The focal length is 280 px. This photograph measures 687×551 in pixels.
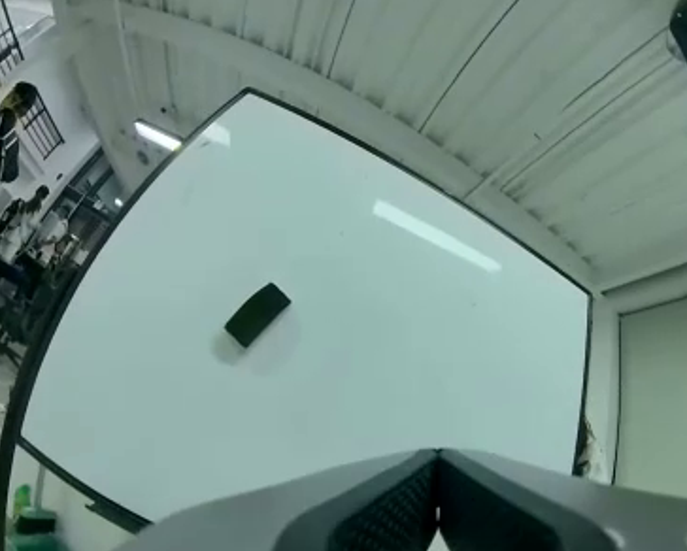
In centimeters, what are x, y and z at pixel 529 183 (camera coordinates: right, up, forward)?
(114.8, 64.0, 155.2)

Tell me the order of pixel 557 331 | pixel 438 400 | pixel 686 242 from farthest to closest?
pixel 686 242 > pixel 557 331 > pixel 438 400

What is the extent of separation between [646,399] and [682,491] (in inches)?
27.61

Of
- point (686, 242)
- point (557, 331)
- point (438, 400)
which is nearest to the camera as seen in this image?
point (438, 400)

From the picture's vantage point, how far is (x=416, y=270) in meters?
0.542

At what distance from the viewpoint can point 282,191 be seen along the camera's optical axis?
1.803 feet

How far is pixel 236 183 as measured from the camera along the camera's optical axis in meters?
0.538

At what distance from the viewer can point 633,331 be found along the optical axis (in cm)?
143.3

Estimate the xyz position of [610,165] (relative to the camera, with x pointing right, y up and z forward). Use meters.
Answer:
(1.458, 0.721, 1.136)

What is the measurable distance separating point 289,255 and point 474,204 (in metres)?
1.509

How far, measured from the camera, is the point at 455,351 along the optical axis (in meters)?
0.493

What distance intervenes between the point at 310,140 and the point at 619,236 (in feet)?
7.123

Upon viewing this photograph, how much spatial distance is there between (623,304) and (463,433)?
7.541ft

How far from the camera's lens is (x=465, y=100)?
4.449 ft

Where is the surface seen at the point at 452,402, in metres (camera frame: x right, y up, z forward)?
(0.186, -0.232, 0.454)

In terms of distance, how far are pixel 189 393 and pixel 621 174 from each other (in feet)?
6.896

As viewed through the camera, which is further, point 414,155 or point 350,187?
point 414,155

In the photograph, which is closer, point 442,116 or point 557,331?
point 557,331

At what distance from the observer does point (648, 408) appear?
41.55 inches

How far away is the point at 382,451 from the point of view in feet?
1.331

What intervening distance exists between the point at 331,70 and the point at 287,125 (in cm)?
132.5

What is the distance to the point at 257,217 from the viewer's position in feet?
1.709

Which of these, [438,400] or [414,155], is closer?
[438,400]
